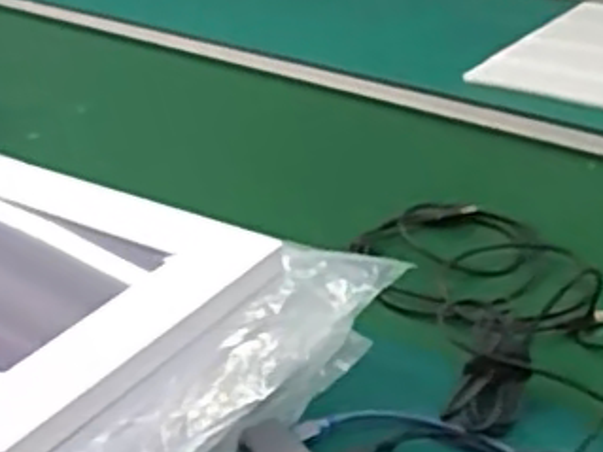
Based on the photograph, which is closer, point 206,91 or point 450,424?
point 450,424

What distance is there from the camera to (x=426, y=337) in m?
0.786

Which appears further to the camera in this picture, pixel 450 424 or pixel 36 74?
pixel 36 74

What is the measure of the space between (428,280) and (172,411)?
1.075ft

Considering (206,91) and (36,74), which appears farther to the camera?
(36,74)

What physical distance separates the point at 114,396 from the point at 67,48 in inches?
38.93

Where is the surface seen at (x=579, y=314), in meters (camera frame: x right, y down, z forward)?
(0.201, 0.065, 0.809)

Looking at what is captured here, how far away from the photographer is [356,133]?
1171 millimetres

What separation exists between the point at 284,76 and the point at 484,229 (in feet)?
1.446

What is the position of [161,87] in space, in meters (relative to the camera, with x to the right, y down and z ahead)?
(-0.171, -0.169, 1.326)

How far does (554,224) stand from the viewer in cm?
102.8

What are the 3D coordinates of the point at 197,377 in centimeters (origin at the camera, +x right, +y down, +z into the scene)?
(-5.9, 8.7, 61.9)

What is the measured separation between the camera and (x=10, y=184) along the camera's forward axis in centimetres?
79.8

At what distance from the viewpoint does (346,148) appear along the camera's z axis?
1154 mm

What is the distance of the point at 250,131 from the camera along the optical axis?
121.1 centimetres

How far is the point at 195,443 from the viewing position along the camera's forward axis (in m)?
0.580

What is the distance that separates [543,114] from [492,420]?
52.0 centimetres

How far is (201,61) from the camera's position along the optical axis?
1358 mm

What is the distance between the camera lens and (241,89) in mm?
1282

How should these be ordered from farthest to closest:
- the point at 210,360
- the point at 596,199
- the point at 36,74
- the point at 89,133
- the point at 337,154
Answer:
1. the point at 36,74
2. the point at 89,133
3. the point at 337,154
4. the point at 596,199
5. the point at 210,360

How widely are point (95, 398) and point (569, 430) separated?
0.281 metres

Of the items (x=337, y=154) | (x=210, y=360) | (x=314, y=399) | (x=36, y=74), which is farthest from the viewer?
(x=36, y=74)

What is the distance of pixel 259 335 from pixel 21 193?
9.26 inches
